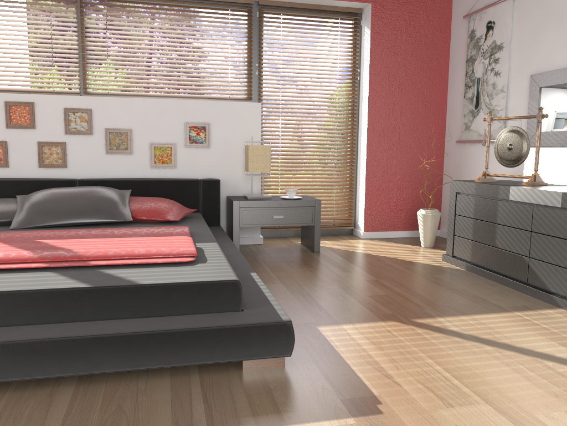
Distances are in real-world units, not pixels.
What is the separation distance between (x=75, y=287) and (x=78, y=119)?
2417 millimetres

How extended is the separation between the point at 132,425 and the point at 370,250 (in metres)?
2.84

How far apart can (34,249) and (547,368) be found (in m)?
2.14

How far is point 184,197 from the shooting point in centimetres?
388

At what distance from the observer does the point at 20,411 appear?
1.51m

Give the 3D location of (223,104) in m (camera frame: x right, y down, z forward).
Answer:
(-0.49, -0.90, 4.04)

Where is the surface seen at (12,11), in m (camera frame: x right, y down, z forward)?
(-2.12, -1.58, 3.84)

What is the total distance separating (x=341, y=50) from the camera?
4518mm

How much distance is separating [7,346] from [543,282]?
8.55 feet

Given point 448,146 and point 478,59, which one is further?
point 448,146

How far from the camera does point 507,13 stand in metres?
3.77

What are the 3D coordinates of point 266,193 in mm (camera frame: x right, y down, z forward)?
(-160, -175, 4494)

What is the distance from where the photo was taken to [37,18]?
3889 millimetres

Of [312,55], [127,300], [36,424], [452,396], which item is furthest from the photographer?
[312,55]

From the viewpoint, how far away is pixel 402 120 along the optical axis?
454 centimetres

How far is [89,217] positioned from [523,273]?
2.66 m

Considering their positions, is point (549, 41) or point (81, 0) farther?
point (81, 0)

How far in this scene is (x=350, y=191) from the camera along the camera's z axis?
471 cm

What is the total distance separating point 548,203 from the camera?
106 inches

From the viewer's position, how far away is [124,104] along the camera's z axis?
3.86 m

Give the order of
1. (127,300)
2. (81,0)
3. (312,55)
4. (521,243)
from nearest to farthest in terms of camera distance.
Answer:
(127,300)
(521,243)
(81,0)
(312,55)

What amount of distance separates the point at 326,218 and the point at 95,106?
224 cm

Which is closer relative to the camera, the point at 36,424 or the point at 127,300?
the point at 36,424
